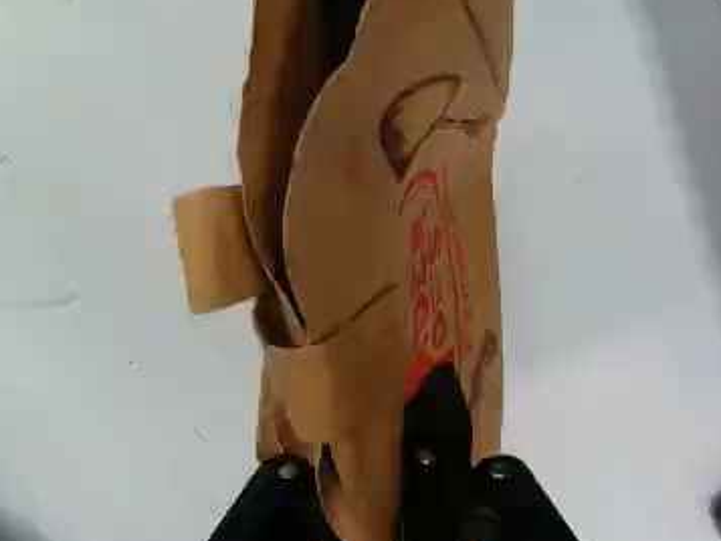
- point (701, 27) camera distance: 44 cm
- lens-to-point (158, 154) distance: 44 cm
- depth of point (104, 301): 47 cm
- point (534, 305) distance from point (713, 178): 23 cm
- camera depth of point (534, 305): 49 cm
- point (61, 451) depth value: 49 cm
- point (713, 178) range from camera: 47 cm
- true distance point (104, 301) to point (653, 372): 57 cm
